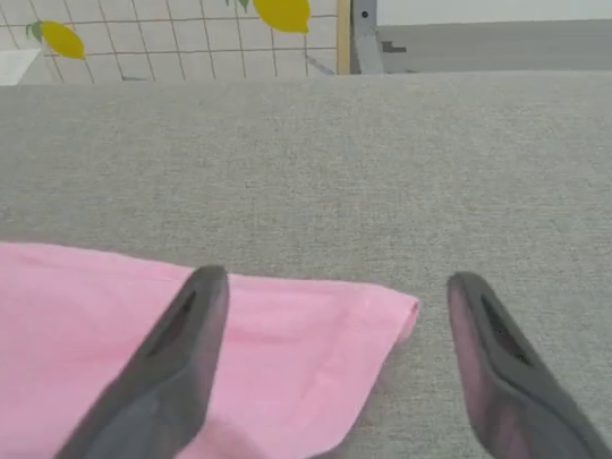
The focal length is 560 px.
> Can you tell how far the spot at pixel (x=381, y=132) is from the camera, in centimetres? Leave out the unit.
30.6
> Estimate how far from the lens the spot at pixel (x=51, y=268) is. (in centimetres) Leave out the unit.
20.0
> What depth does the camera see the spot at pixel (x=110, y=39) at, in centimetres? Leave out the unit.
85.0
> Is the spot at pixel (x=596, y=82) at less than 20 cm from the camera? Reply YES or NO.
NO
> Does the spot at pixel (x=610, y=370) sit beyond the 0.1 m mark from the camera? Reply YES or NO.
YES
